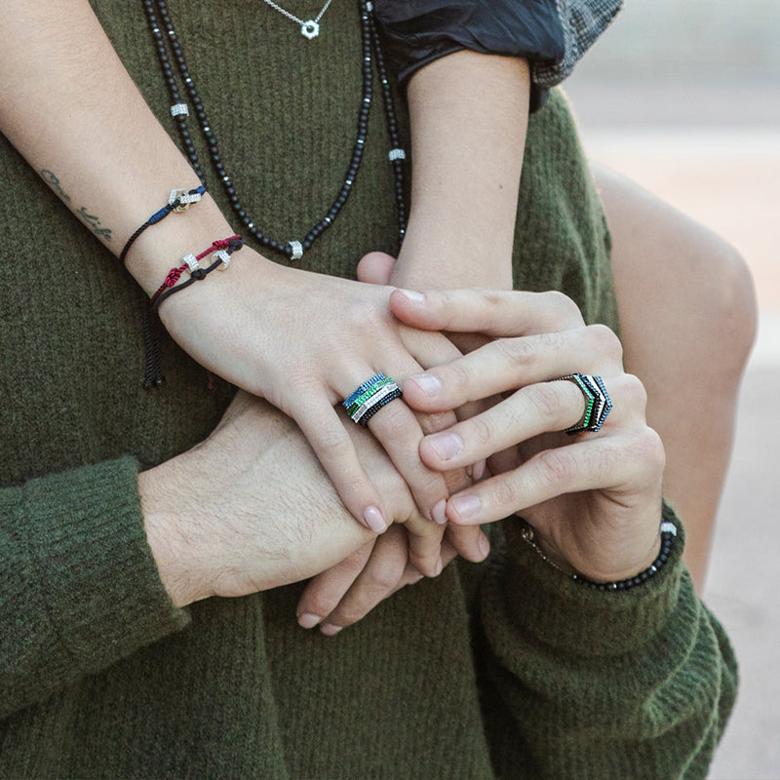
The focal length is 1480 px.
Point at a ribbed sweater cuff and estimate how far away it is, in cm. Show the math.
Location: (95, 564)
Opposite edges: (67, 472), (120, 657)
Size in the image = √((120 − 67)² + (657 − 472)²) = 192 px
Actual size ≈ 8.4 cm
Distance from the camera = focal length × actual size ÷ size in the image = 1480 × 8.4 ÷ 192 = 64.8 cm
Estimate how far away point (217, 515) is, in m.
0.67
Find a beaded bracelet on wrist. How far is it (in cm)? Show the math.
Location: (618, 583)
Opposite edges: (523, 538), (667, 560)
Size in the image = √((667 − 523)² + (560 − 538)²) = 146 px
Actual size ≈ 7.6 cm
Distance from the camera = focal length × actual size ÷ size in the image = 1480 × 7.6 ÷ 146 = 77.0 cm
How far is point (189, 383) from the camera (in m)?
0.72
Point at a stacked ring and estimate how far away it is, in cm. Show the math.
Location: (591, 402)
Opposite edges: (586, 374), (594, 432)
Size in the image = √((594 − 586)² + (432 − 374)²) = 59 px
Actual size ≈ 2.7 cm
Distance from the camera = focal length × actual size ÷ size in the image = 1480 × 2.7 ÷ 59 = 67.7 cm
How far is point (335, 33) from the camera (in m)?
0.77
